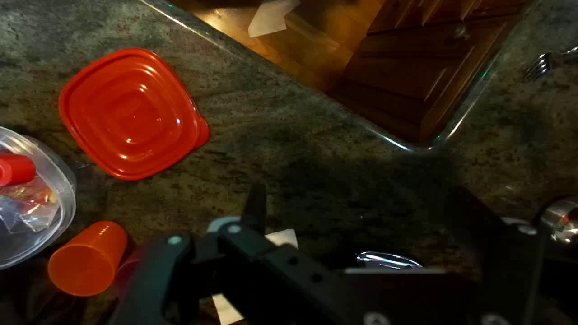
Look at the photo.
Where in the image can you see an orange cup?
(88,260)
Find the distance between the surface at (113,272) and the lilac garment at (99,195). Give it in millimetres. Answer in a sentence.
I can't spot any lilac garment.
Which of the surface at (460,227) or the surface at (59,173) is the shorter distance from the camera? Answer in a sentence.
The surface at (460,227) and the surface at (59,173) differ in depth, and the closer of them is the surface at (460,227).
